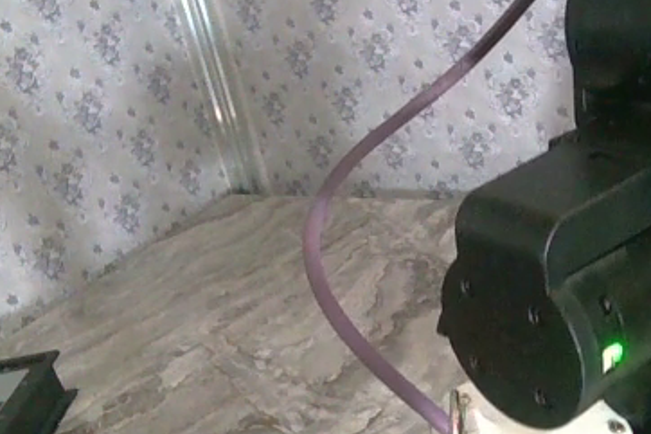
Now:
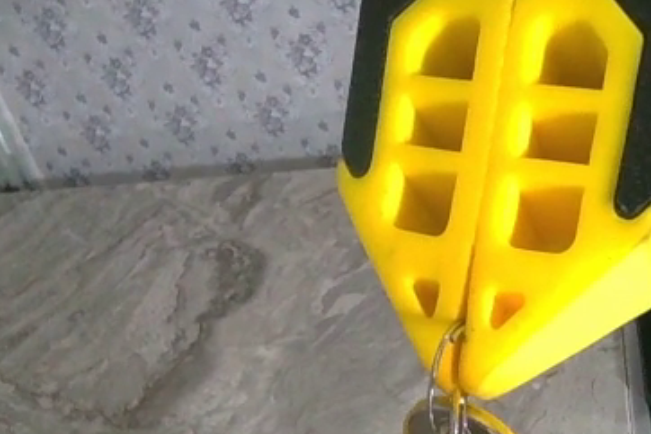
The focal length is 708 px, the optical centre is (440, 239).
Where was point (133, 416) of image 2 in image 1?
[331, 387]
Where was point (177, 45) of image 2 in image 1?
[400, 80]
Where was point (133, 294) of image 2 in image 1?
[339, 288]
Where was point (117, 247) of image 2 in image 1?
[328, 248]
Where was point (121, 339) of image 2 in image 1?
[326, 323]
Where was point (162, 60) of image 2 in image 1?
[386, 92]
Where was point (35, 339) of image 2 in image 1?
[255, 313]
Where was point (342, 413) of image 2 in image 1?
hidden
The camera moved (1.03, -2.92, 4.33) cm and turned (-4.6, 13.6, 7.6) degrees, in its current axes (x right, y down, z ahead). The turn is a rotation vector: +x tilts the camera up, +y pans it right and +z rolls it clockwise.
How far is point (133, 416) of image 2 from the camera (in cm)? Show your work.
In image 1: (331, 387)
Lens distortion: small
Corrected for the turn = (331, 387) rotated by (4.6, -13.6, -7.6) degrees = (171, 361)
Disparity in y = 361 - 416 = -55 px
Pixels from centre = 361 - 239 = 122 px
Depth = (focal length * move down - pixels from centre * move ahead) / disparity = (708 * (-2.92) - 122 * 4.33) / (-55) = (-2067.36 - 528.26) / (-55) = -2595.62 / (-55) = 47.2 cm
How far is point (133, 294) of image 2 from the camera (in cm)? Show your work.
In image 1: (339, 288)
Lens distortion: small
Corrected for the turn = (339, 288) rotated by (4.6, -13.6, -7.6) degrees = (163, 258)
Disparity in y = 258 - 294 = -36 px
Pixels from centre = 258 - 239 = 19 px
Depth = (focal length * move down - pixels from centre * move ahead) / disparity = (708 * (-2.92) - 19 * 4.33) / (-36) = (-2067.36 - 82.27) / (-36) = -2149.63 / (-36) = 59.7 cm
